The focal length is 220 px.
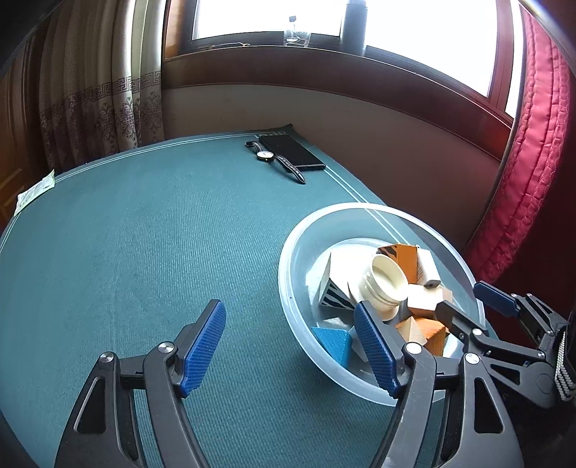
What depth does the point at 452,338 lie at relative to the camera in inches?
6.59

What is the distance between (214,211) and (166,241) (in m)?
0.07

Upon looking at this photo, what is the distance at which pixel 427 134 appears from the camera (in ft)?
1.40

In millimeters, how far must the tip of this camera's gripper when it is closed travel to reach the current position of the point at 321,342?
39

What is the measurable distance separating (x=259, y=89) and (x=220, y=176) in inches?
13.12

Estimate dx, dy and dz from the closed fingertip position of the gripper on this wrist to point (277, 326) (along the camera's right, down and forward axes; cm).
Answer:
(-0.9, 3.3, 4.3)

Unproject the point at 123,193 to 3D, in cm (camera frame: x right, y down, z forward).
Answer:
(-26.0, -8.1, 27.2)

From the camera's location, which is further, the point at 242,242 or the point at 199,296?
the point at 242,242

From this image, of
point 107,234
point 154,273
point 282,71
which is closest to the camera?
point 154,273

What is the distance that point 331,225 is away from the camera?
0.785 ft

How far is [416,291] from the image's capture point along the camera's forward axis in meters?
0.19

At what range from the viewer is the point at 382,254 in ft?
0.67

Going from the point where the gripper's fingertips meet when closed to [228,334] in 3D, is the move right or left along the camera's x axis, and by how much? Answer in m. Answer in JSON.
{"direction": "left", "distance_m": 0.047}

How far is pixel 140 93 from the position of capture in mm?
455

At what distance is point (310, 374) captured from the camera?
0.481 feet

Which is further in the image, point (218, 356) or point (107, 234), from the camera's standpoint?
point (107, 234)

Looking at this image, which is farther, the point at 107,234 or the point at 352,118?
the point at 352,118

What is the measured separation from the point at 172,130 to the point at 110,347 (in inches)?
27.85

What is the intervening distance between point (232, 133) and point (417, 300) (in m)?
0.50

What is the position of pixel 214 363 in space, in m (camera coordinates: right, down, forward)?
(-0.056, 0.090, 0.143)

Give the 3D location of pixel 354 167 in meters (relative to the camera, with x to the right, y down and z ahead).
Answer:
(0.178, -0.205, 0.551)

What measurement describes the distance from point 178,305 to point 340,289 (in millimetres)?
138

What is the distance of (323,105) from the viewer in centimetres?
46.6

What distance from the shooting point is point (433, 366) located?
0.188ft

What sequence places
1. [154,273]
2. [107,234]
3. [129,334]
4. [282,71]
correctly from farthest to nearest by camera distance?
[282,71]
[107,234]
[154,273]
[129,334]

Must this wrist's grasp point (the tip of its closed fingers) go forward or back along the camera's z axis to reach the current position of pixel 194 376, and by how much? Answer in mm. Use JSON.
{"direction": "back", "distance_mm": 65}

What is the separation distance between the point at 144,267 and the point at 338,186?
298 mm
